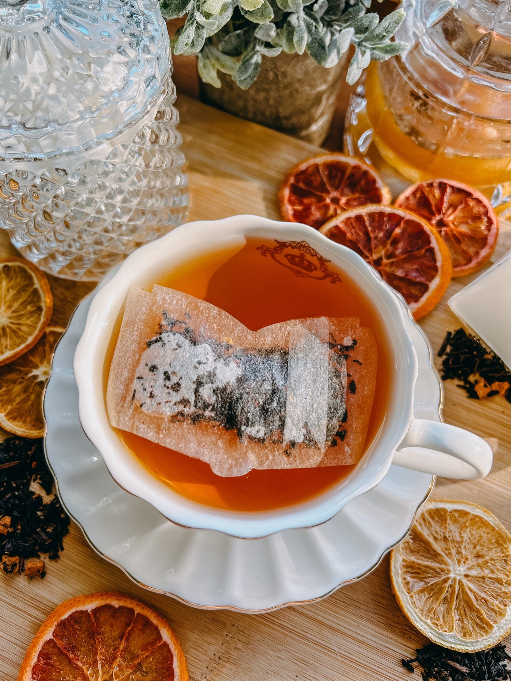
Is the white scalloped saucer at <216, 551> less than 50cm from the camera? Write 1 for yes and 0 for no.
1
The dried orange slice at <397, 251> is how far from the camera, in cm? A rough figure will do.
around 32cm
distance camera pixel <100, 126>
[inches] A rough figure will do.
around 10in
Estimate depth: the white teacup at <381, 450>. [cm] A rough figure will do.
around 25cm
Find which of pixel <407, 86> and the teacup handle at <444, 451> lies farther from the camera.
pixel <407, 86>
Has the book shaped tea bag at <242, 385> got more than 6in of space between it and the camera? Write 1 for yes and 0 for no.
1
